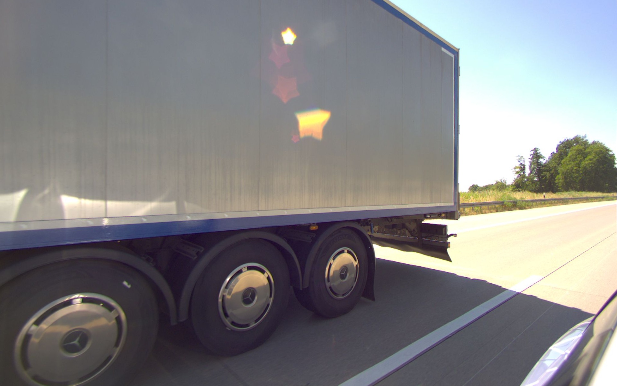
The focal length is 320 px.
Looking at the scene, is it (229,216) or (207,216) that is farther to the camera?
(229,216)

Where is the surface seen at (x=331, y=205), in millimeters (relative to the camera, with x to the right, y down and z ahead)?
(285, 167, 3409)

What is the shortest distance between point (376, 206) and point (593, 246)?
8091 millimetres

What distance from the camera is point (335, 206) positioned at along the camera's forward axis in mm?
3409

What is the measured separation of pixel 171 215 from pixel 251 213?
2.28 feet

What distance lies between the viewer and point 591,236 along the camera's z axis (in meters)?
10.2

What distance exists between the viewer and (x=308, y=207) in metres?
3.21

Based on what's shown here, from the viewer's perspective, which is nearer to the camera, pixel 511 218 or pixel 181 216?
pixel 181 216

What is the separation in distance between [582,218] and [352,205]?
1906cm

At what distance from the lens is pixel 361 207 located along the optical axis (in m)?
3.79

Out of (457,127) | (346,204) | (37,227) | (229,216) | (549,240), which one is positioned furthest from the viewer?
(549,240)

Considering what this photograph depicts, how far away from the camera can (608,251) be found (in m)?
7.79

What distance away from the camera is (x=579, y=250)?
7.76 m

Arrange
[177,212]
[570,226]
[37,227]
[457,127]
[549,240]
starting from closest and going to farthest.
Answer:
[37,227] → [177,212] → [457,127] → [549,240] → [570,226]

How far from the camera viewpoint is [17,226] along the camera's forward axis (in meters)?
1.80

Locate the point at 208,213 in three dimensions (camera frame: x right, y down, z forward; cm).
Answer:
(-75, 18, 249)

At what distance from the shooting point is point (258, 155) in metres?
2.92

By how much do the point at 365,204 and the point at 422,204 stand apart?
140cm

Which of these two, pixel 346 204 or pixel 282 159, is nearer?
pixel 282 159

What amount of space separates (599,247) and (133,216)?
427 inches

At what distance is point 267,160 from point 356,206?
51.3 inches

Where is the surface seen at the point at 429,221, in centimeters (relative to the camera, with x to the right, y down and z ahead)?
(233, 57, 595)

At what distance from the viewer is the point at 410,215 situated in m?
5.29
